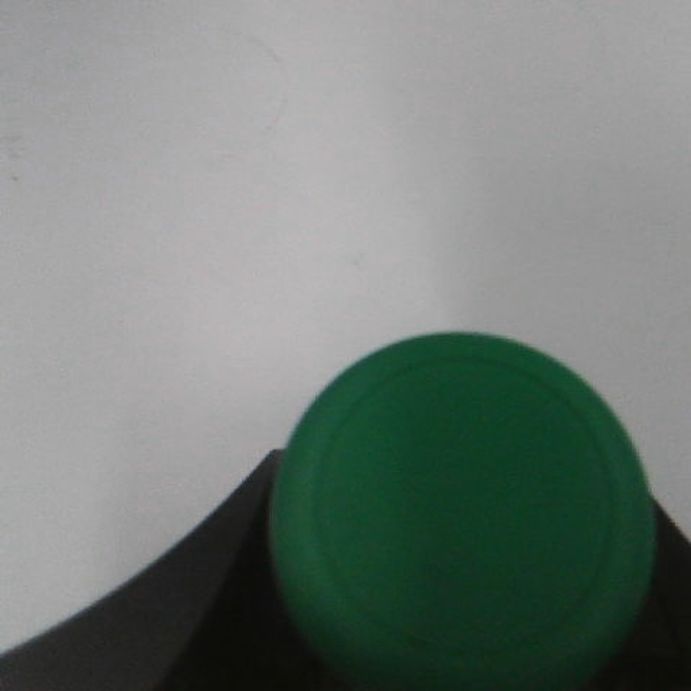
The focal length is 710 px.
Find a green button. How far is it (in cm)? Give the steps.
Location: (462, 504)
Endpoints: (271, 512), (652, 512)
Span in the image = 652 - 271 = 381 px
Real span ≈ 4.0 cm
Depth = focal length × real span / span in the image = 710 × 4.0 / 381 = 7.5 cm
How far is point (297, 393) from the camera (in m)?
0.16
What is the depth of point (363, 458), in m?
0.08
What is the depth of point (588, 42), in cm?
20.4
